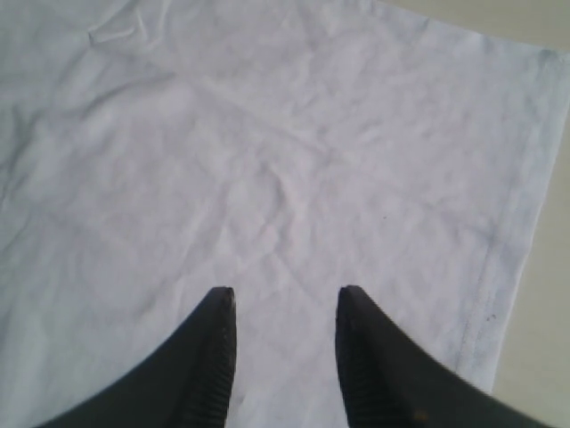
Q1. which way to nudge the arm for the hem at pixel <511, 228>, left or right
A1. The hem at pixel <511, 228>? right.

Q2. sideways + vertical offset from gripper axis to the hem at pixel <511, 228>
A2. Move 14 cm to the right and 4 cm down.

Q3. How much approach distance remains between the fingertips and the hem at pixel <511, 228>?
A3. 14 cm in the pointing direction.

